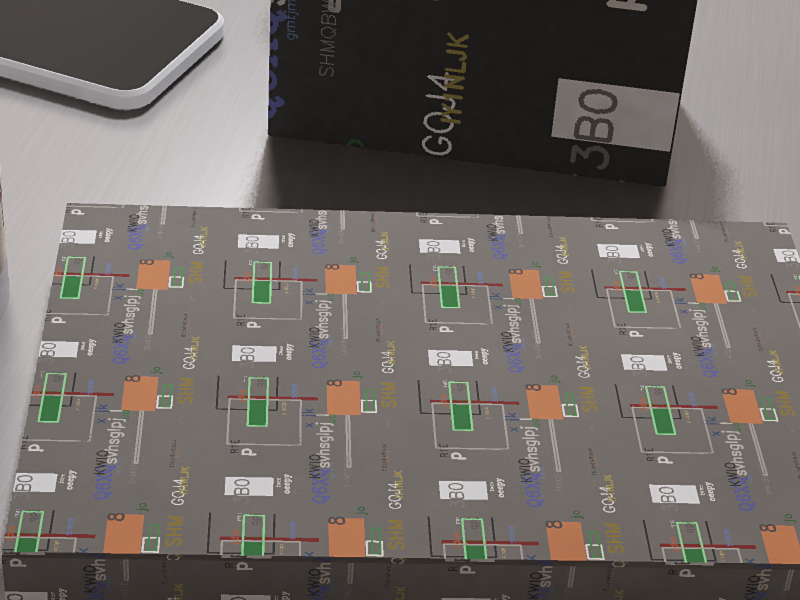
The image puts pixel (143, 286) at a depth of 546 millimeters.
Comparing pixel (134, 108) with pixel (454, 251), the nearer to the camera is pixel (454, 251).
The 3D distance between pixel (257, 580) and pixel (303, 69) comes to 226 millimeters.
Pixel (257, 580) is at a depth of 463 millimeters.
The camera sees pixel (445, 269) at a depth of 562 millimeters.
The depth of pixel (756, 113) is 686 millimeters.
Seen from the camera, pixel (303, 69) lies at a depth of 635 millimeters.
